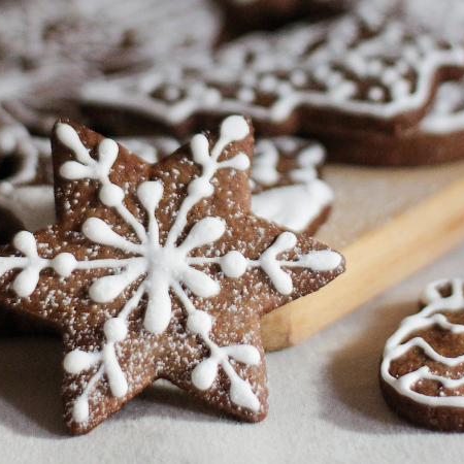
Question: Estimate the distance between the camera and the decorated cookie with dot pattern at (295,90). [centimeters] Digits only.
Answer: 27.0

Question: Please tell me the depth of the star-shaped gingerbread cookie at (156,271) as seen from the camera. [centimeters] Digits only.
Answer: 21.0

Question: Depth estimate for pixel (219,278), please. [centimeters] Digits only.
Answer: 21.1

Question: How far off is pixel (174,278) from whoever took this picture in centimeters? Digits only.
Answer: 21.0

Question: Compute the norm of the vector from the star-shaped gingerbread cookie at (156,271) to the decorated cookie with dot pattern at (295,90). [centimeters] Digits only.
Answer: 7.9

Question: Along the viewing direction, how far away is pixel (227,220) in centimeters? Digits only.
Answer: 21.4

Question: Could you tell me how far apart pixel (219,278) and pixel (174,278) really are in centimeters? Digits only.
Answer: 0.9

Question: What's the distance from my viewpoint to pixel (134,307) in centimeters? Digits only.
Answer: 20.8

